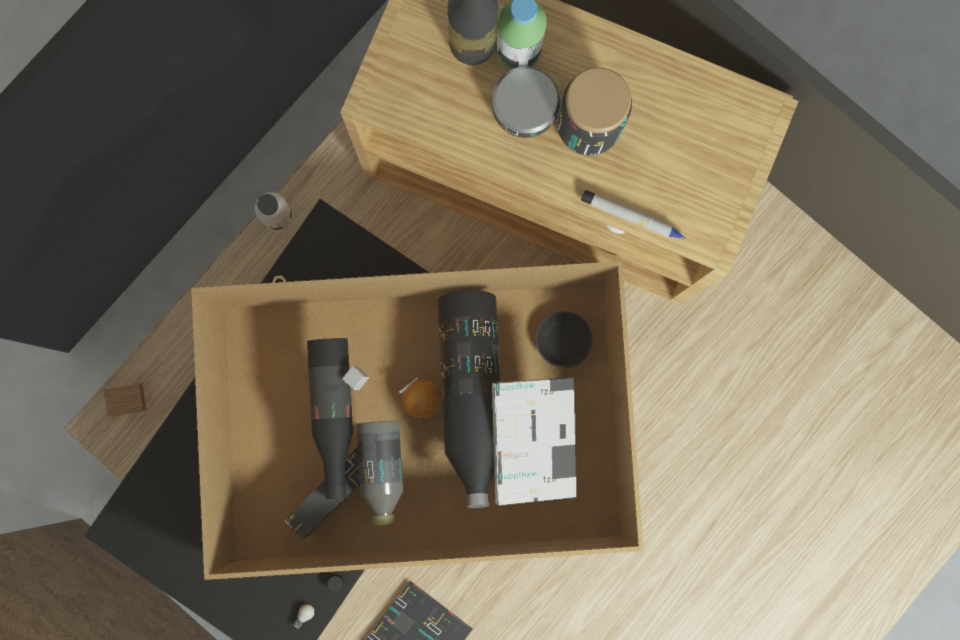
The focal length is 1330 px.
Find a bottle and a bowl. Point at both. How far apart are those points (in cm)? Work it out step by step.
Bottle: pixel (330, 409), depth ≈ 191.8 cm
Bowl: pixel (564, 339), depth ≈ 206.0 cm
Gap in the image plane ≈ 36.0 cm
Depth gap = 206.0 - 191.8 = 14.2 cm
Straight-line distance = √(gap in the image plane² + depth gap²) = √(36.0² + 14.2²) = 38.7 cm
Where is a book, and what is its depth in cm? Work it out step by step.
Location: (534, 440)
Edge pixels: (532, 380), (536, 500)
Apparent span = √((536 - 532)² + (500 - 380)²) = 120 px
Actual span ≈ 17.3 cm
Distance = focal length × actual span / apparent span = 1330 × 17.3 / 120 = 191.7 cm
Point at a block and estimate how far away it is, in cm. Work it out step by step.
Location: (124, 400)
Edge pixels: (105, 403), (143, 396)
Apparent span = √((143 - 105)² + (403 - 396)²) = 39 px
Actual span ≈ 5.9 cm
Distance = focal length × actual span / apparent span = 1330 × 5.9 / 39 = 201.2 cm
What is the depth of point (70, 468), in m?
2.724
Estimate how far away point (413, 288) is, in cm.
196.8
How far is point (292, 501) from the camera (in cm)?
203.8
